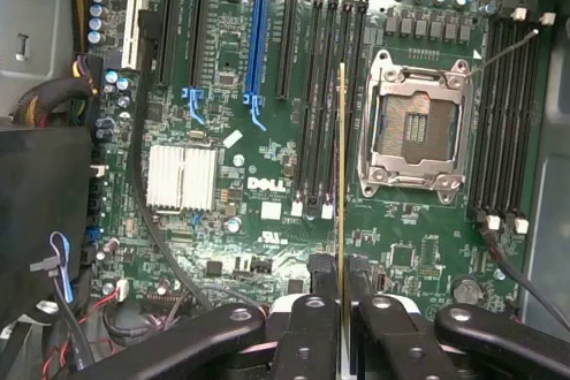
Prompt: If the CPU socket were nudged away from the picture's centre line, which way would it travel, left or right?
Response: right

Prompt: If the heatsink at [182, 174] tows the CPU socket behind it, which way is the pair heading in the image, left or right?
Response: left

Prompt: Compared with the CPU socket, does the heatsink have more room between it and the photo's bottom edge?
Response: no

Prompt: In pixel coordinates with the origin at the top-left and y increasing downward, which has the smaller y value: the heatsink or the CPU socket?
Response: the CPU socket

